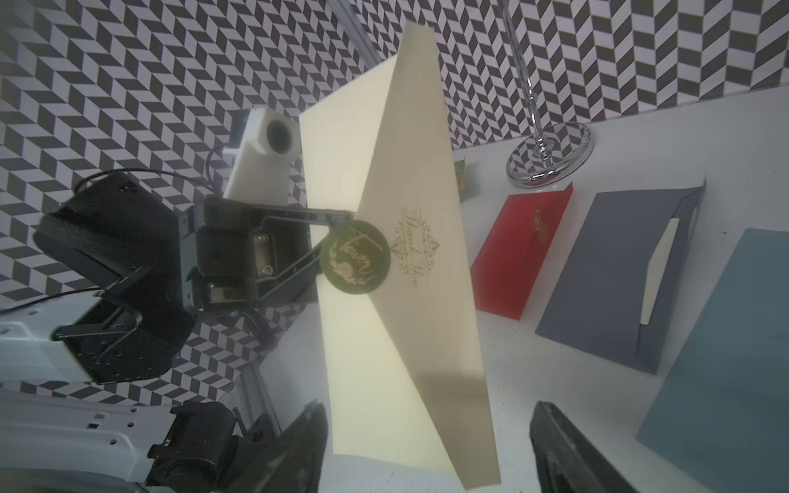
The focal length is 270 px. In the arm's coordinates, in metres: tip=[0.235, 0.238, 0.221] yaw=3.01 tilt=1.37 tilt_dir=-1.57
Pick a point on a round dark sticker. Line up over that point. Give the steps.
Round dark sticker: at (356, 258)
Where the gripper would land: below the picture
Error right in the picture ≈ -0.012 m
Error up in the picture ≈ 0.054 m
Picture right, in the arm's axes = (cos(yaw), sin(yaw)) = (cos(3.01), sin(3.01)) = (-0.991, 0.131)
Picture up, in the arm's axes = (-sin(yaw), cos(yaw)) = (-0.131, -0.991)
Move = error right × picture right + error up × picture up = -0.012 × (-0.991, 0.131) + 0.054 × (-0.131, -0.991) = (0.005, -0.055) m
New position = tip + move = (0.235, 0.238) + (0.005, -0.055) = (0.240, 0.183) m
Length of the move = √(0.005² + (-0.055)²) = 0.055 m
Lined up before the move (within 0.02 m)? 0.055 ≥ 0.02, so no
